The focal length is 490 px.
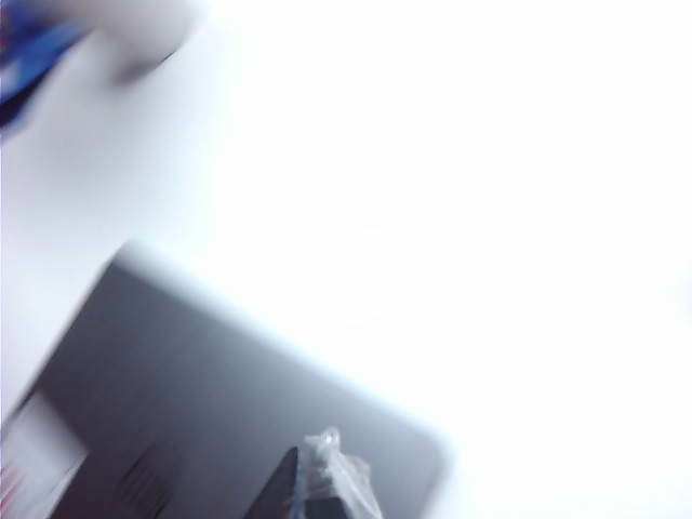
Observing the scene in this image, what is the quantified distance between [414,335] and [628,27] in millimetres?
240

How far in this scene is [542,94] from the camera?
329 mm

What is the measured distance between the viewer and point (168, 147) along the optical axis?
0.472 metres

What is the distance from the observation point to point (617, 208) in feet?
0.919

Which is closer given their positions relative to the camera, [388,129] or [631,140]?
[631,140]

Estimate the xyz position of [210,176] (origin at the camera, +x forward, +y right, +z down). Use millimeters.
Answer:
(442, -127, -73)

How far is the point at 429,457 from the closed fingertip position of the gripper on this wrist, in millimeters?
181

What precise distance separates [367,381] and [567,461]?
118 mm

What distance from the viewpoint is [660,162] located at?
0.278 meters

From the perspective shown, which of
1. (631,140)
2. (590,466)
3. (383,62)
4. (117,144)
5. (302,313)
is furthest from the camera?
(117,144)

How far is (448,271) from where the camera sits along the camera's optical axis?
0.313 meters

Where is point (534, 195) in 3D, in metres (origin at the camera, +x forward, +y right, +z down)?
(0.306, 0.113, -0.039)

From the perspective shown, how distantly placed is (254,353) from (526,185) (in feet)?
0.684

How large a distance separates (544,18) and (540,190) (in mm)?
136

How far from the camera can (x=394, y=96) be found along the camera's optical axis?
38.9 centimetres

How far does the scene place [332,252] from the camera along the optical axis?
1.174ft

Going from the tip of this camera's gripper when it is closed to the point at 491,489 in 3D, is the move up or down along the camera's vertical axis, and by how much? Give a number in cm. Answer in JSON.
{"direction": "down", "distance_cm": 8.3}

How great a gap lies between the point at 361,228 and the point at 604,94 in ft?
0.581

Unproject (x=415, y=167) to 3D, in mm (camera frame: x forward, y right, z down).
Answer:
(355, 46, -66)

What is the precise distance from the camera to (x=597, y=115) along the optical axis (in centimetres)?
30.5

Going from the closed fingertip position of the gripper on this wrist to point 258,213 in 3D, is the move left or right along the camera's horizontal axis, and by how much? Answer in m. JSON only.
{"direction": "left", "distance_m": 0.068}

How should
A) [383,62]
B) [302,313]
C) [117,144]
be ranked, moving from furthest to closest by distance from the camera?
[117,144], [383,62], [302,313]

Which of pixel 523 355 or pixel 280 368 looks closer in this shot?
pixel 523 355

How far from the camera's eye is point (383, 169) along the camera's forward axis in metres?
0.367

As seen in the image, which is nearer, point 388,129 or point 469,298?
point 469,298

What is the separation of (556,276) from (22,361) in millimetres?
437

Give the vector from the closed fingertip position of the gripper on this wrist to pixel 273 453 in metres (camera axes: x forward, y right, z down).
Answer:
(0.200, -0.039, 0.080)
